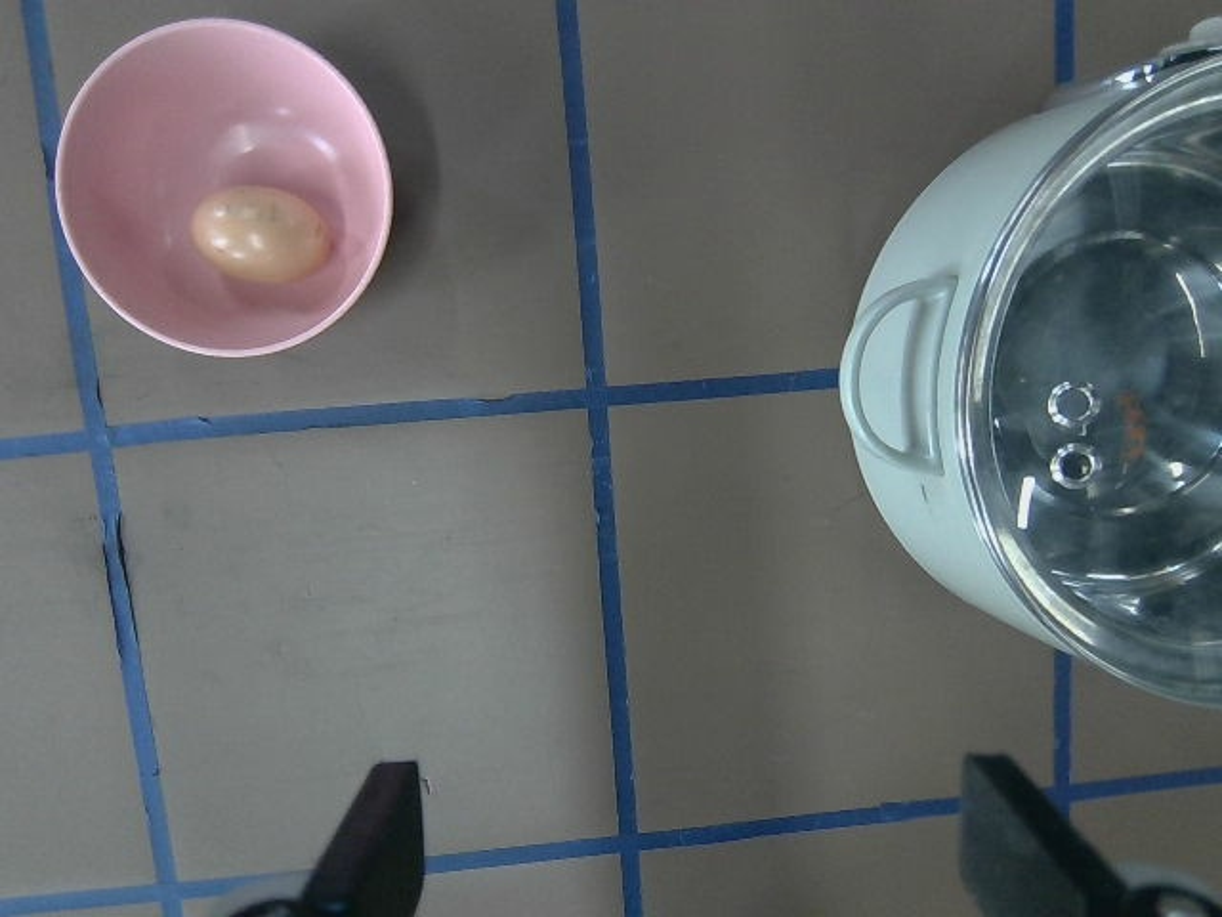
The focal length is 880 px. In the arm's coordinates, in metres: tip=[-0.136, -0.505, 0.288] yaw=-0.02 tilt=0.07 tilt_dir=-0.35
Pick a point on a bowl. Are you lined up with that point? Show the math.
Bowl: pixel (115, 289)
Going straight down, the gripper lands at: (606, 504)
Offset right in the image ≈ -0.204 m
Offset up in the image ≈ 0.105 m
Image right, in the arm's axes = (cos(yaw), sin(yaw)) = (cos(-0.02), sin(-0.02)) = (1.000, -0.020)
Image up, in the arm's axes = (-sin(yaw), cos(yaw)) = (0.020, 1.000)
Move = offset right · image right + offset up · image up = -0.204 · (1.000, -0.020) + 0.105 · (0.020, 1.000) = (-0.202, 0.109) m
Goal = tip + move = (-0.136, -0.505) + (-0.202, 0.109) = (-0.338, -0.396) m
Distance to move = √((-0.202)² + 0.109²) = 0.230 m
Lined up (within 0.02 m)? 0.230 ≥ 0.02, so no
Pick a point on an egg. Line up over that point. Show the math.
Egg: pixel (258, 232)
Going straight down, the gripper lands at: (606, 504)
Offset right in the image ≈ -0.156 m
Offset up in the image ≈ 0.132 m
Image right, in the arm's axes = (cos(yaw), sin(yaw)) = (cos(-0.02), sin(-0.02)) = (1.000, -0.020)
Image up, in the arm's axes = (-sin(yaw), cos(yaw)) = (0.020, 1.000)
Move = offset right · image right + offset up · image up = -0.156 · (1.000, -0.020) + 0.132 · (0.020, 1.000) = (-0.153, 0.135) m
Goal = tip + move = (-0.136, -0.505) + (-0.153, 0.135) = (-0.289, -0.370) m
Distance to move = √((-0.153)² + 0.135²) = 0.204 m
Lined up to begin with (within 0.02 m)? 0.204 ≥ 0.02, so no
